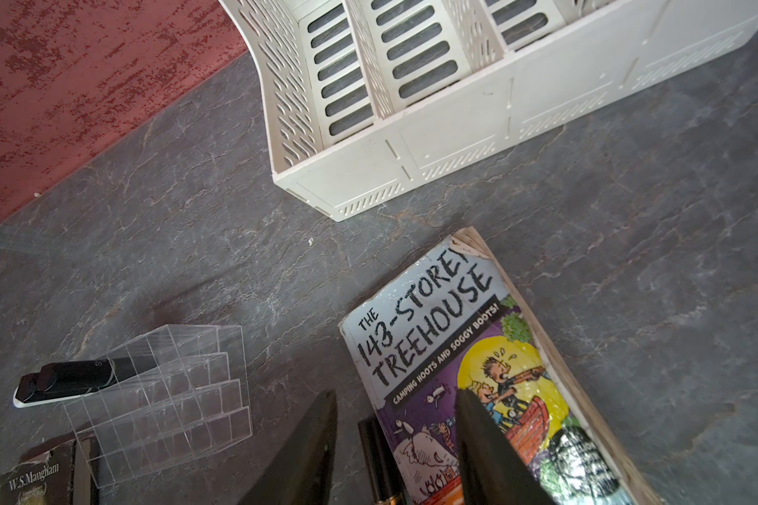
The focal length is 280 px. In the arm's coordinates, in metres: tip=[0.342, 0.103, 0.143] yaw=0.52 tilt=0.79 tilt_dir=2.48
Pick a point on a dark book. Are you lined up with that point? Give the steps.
Dark book: pixel (60, 470)
Spot straight below the gripper: (447, 368)
Gap right in the image: about -0.414 m
Gap up in the image: about -0.115 m
Image right, in the arm's axes = (cos(yaw), sin(yaw)) = (cos(0.52), sin(0.52)) = (0.868, 0.497)
Image up, in the arm's axes = (-sin(yaw), cos(yaw)) = (-0.497, 0.868)
Move = gap right * image right + gap up * image up = -0.414 * (0.868, 0.497) + (-0.115) * (-0.497, 0.868) = (-0.302, -0.306) m
New position = tip + move = (0.342, 0.103) + (-0.302, -0.306) = (0.040, -0.203) m
Distance to move = sqrt((-0.302)^2 + (-0.306)^2) = 0.430 m
Lined up (within 0.02 m)? 0.430 >= 0.02, so no
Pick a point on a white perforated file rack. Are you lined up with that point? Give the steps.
White perforated file rack: pixel (403, 87)
Spot straight below the gripper: (447, 368)
Gap right in the image: about -0.037 m
Gap up in the image: about 0.235 m
Image right, in the arm's axes = (cos(yaw), sin(yaw)) = (cos(0.52), sin(0.52)) = (0.868, 0.497)
Image up, in the arm's axes = (-sin(yaw), cos(yaw)) = (-0.497, 0.868)
Move = gap right * image right + gap up * image up = -0.037 * (0.868, 0.497) + 0.235 * (-0.497, 0.868) = (-0.149, 0.186) m
New position = tip + move = (0.342, 0.103) + (-0.149, 0.186) = (0.193, 0.289) m
Distance to move = sqrt((-0.149)^2 + 0.186^2) = 0.238 m
Lined up (within 0.02 m)? 0.238 >= 0.02, so no
